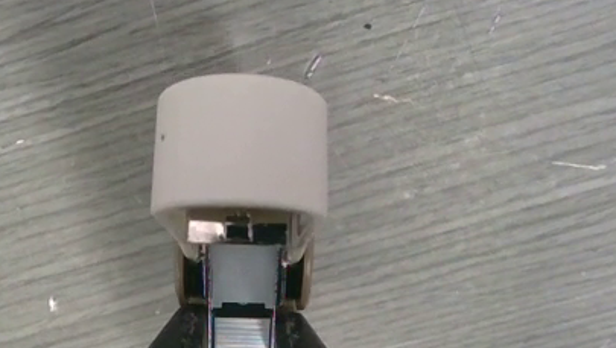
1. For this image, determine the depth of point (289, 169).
The z-distance from the camera to point (289, 169) is 0.109 m.
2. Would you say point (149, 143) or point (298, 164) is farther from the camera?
Between point (298, 164) and point (149, 143), the one that lies farther from the camera is point (149, 143).
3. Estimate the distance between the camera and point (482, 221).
Point (482, 221) has a depth from the camera of 0.160 m.
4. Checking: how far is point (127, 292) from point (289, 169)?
Going straight from point (127, 292) to point (289, 169) covers 0.072 m.
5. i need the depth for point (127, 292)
The distance between the camera and point (127, 292) comes out to 0.158 m.
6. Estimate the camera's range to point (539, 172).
Looking through the camera, point (539, 172) is about 0.158 m away.
